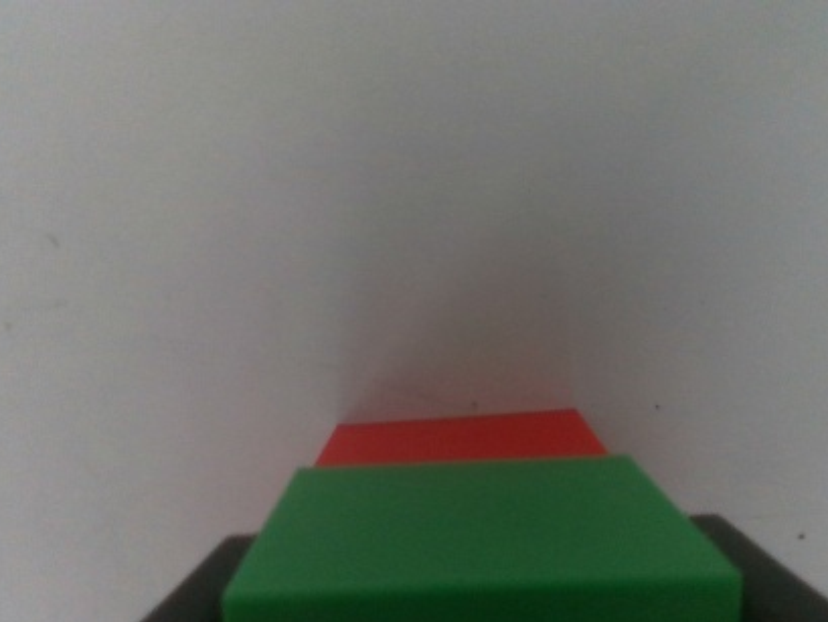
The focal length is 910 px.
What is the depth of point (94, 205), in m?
0.17
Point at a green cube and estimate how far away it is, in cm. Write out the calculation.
Location: (490, 594)
Edge pixels: (225, 593), (739, 593)
Apparent size = 739 - 225 = 514 px
Physical size: about 5.2 cm
Depth = focal length * physical size / apparent size = 910 * 5.2 / 514 = 9.2 cm
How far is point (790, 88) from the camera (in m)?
0.17
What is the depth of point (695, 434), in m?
0.18
